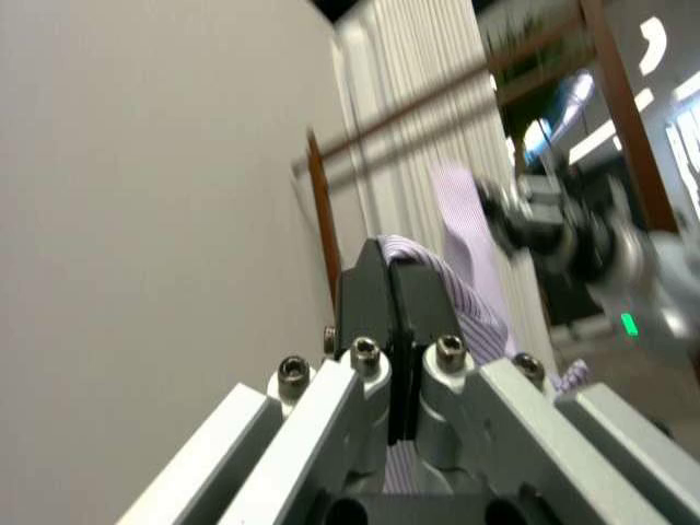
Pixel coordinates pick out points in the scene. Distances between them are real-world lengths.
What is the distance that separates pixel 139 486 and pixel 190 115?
551mm

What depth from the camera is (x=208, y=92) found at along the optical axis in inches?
32.83

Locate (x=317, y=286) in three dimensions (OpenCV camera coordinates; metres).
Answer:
(-0.081, 0.045, 1.024)

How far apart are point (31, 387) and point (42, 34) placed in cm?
41.3

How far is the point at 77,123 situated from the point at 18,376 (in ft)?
0.999

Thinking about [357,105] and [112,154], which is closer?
[112,154]

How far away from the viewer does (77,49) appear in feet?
1.956

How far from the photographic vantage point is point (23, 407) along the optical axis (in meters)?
0.431

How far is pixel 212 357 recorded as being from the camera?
0.667m

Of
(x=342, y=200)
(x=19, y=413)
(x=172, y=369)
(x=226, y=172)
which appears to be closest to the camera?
(x=19, y=413)

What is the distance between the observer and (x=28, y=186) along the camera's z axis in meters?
0.489

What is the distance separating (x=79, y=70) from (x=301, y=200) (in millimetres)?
564

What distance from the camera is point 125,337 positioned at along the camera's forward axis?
0.546 m

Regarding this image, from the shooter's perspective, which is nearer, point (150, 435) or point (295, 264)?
point (150, 435)

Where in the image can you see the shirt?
[465, 305]

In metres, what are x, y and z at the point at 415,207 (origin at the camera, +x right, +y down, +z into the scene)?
(0.258, -0.161, 1.333)

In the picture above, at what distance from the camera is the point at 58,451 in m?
0.449

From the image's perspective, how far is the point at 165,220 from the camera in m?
0.659
